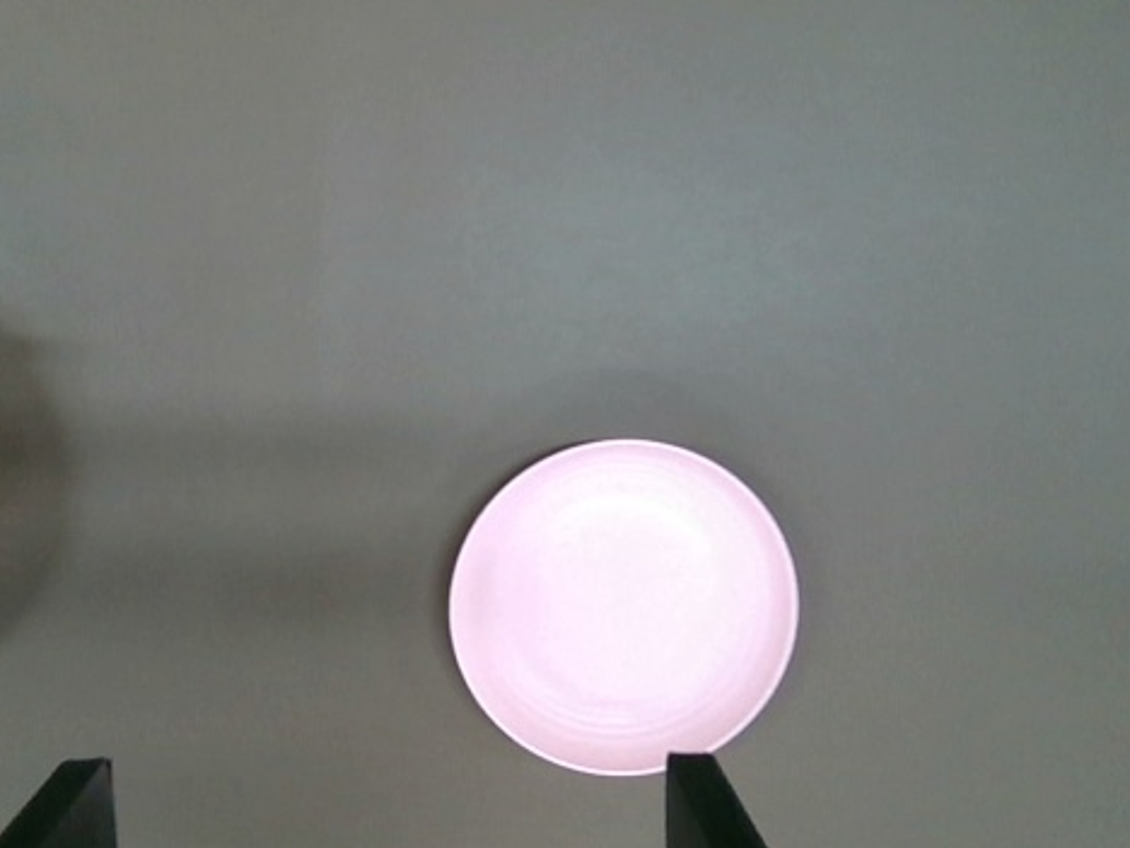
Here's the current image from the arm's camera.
true width of the pink plate: 19.7 cm.
depth reading for the pink plate: 54.8 cm.
